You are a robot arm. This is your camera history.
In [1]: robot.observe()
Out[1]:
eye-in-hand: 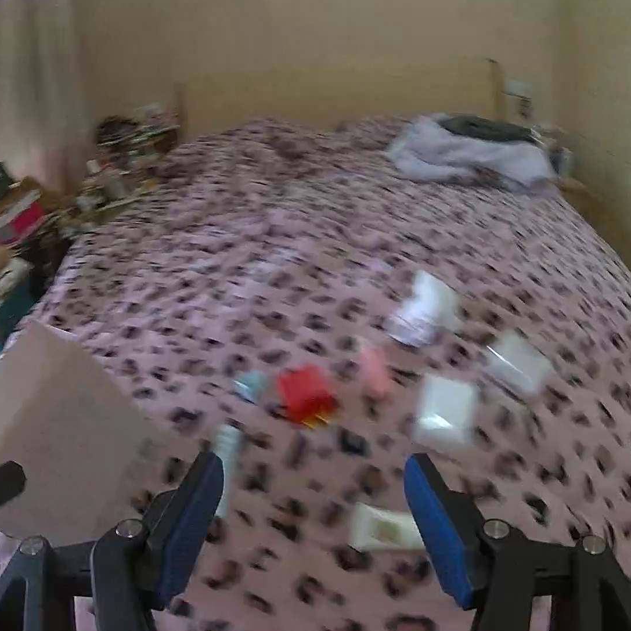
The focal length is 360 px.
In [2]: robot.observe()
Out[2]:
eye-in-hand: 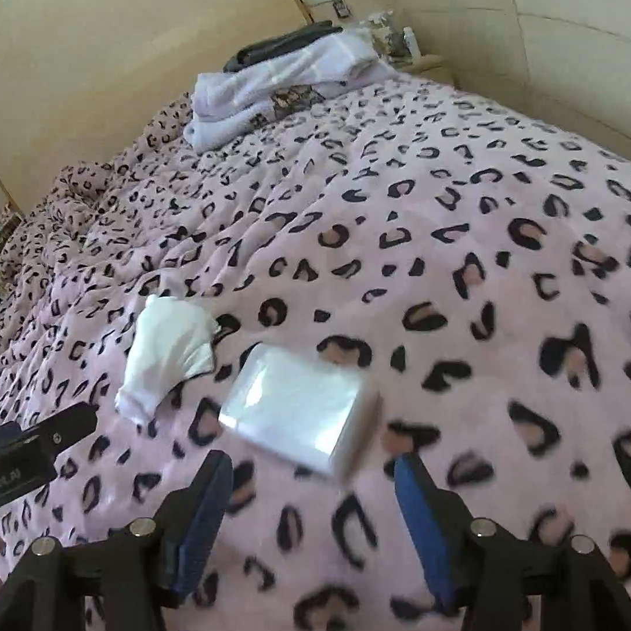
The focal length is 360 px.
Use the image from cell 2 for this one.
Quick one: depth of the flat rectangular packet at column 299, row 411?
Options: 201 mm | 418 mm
201 mm

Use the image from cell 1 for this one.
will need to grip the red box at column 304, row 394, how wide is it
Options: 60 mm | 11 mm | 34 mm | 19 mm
60 mm

